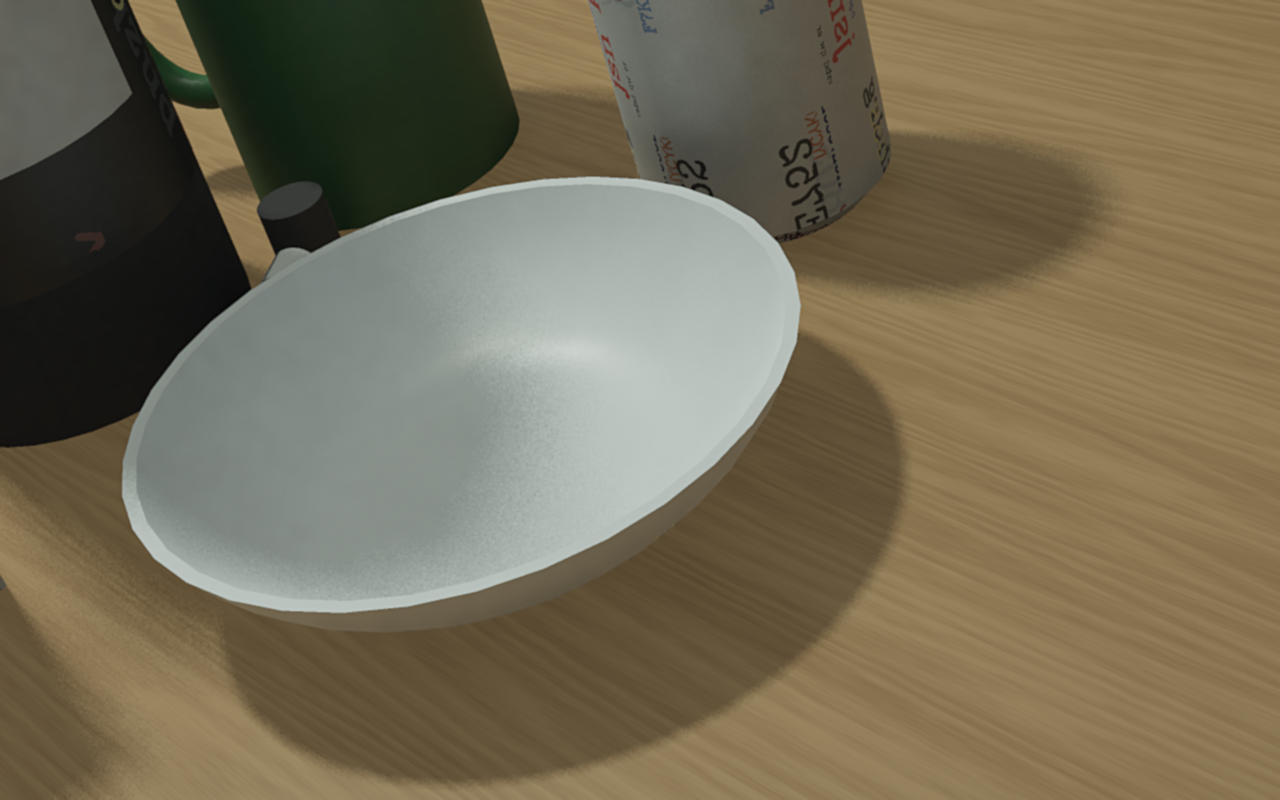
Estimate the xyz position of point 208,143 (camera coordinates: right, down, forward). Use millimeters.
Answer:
(-131, -78, 611)

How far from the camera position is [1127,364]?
41.6cm

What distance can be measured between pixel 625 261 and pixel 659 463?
60mm

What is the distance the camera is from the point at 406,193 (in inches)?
21.24

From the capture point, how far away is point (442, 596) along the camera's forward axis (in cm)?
35.8

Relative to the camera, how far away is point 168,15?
2.305 ft

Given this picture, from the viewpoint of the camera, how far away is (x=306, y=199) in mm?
525

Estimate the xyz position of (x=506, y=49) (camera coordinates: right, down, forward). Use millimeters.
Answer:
(-41, -107, 612)

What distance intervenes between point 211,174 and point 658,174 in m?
0.17

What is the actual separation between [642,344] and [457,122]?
118 millimetres

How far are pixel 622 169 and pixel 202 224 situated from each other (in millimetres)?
111

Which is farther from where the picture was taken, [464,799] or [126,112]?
[126,112]

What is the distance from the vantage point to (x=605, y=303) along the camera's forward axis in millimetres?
461

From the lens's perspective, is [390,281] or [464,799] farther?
[390,281]

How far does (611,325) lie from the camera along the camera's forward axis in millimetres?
459

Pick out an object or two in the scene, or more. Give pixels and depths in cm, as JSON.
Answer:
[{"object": "bowl", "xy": [464, 405], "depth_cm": 45.7}]

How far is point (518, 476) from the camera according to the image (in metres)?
0.43

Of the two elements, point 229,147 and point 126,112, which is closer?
point 126,112
